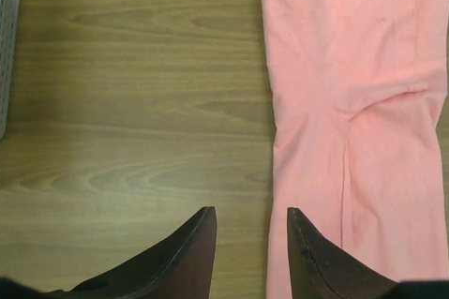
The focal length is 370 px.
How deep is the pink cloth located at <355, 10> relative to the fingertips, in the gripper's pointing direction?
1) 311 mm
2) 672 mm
1
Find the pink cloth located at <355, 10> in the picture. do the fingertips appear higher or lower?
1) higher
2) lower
2
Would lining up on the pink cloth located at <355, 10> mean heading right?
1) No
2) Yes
2
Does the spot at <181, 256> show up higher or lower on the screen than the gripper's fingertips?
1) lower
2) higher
1
